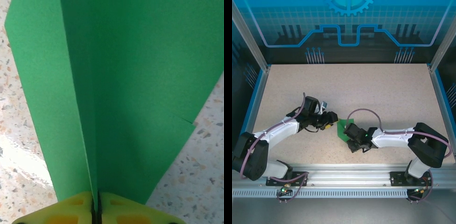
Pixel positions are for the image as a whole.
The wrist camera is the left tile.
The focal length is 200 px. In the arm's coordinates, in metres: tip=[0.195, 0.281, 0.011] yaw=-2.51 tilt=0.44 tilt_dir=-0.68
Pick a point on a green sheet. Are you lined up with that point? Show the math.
Green sheet: at (134, 78)
Where the gripper would land: (97, 199)
Error right in the picture ≈ 0.017 m
Error up in the picture ≈ 0.056 m
Picture right, in the arm's axes = (cos(yaw), sin(yaw)) = (cos(-2.51), sin(-2.51)) = (-0.807, -0.590)
Picture up, in the arm's axes = (-sin(yaw), cos(yaw)) = (0.590, -0.807)
Move = error right × picture right + error up × picture up = 0.017 × (-0.807, -0.590) + 0.056 × (0.590, -0.807) = (0.019, -0.055) m
New position = tip + move = (0.195, 0.281) + (0.019, -0.055) = (0.214, 0.226) m
Length of the move = √(0.019² + (-0.055)²) = 0.058 m
Lined up (within 0.02 m)? 0.058 ≥ 0.02, so no
